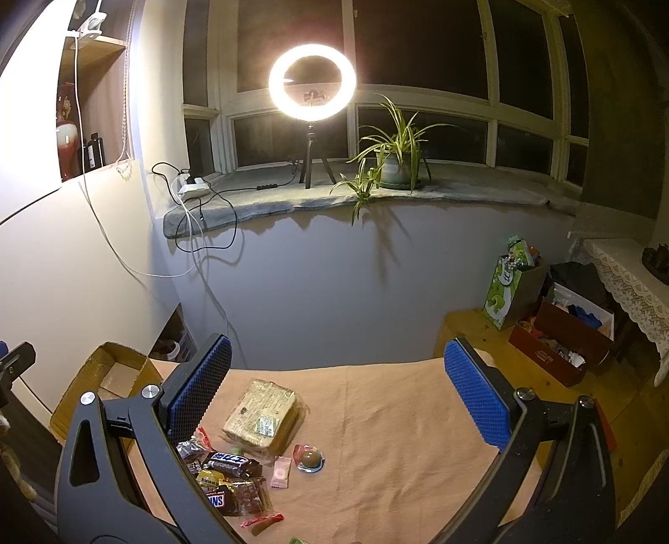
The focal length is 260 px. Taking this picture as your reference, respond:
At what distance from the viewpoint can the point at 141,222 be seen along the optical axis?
0.597 m

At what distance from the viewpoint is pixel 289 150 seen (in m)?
1.331

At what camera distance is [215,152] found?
49.37 inches

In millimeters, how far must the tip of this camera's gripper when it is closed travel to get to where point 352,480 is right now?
263

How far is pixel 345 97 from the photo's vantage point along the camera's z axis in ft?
2.162

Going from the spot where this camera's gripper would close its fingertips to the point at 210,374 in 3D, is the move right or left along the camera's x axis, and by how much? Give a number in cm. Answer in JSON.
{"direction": "left", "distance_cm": 4.9}

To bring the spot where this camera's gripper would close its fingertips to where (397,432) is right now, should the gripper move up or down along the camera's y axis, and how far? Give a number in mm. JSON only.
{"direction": "down", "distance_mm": 198}

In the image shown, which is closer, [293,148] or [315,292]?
[315,292]

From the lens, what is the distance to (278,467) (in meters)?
0.258

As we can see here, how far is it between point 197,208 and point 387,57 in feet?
4.141

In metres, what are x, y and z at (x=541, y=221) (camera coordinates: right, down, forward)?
(0.741, -0.161, 0.704)

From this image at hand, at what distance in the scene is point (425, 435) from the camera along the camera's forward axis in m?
0.289

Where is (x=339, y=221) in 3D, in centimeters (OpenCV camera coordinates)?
(0.8, -11.7, 68.2)

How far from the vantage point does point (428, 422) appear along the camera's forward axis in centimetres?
30.7

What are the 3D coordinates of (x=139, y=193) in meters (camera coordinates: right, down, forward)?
(-0.581, -0.213, 0.575)

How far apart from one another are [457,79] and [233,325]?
68.37 inches

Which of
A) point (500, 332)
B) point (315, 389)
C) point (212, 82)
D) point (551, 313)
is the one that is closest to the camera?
point (315, 389)

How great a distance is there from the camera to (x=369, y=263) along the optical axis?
74.2 centimetres

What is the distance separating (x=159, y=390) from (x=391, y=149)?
71.6 centimetres

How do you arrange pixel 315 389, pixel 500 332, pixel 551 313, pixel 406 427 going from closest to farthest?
pixel 406 427 < pixel 315 389 < pixel 551 313 < pixel 500 332

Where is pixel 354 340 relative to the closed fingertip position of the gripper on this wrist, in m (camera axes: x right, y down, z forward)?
(0.064, 0.230, 0.757)

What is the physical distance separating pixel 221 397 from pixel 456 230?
0.723m

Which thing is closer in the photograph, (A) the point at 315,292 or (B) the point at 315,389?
(B) the point at 315,389

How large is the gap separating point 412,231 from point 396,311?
0.283 meters

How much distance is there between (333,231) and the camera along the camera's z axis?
0.695 metres

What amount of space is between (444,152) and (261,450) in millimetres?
1606

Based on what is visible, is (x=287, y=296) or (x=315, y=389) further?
(x=287, y=296)
